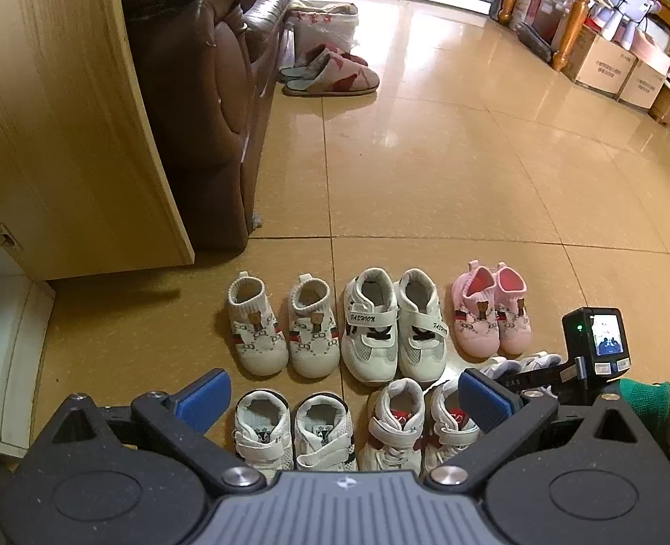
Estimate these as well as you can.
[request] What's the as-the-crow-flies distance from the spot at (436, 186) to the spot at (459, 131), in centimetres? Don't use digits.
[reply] twenty-four centimetres
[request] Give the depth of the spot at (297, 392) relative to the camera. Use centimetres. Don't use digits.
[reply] forty-four centimetres
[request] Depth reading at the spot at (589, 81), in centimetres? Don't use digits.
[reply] one hundred twenty centimetres
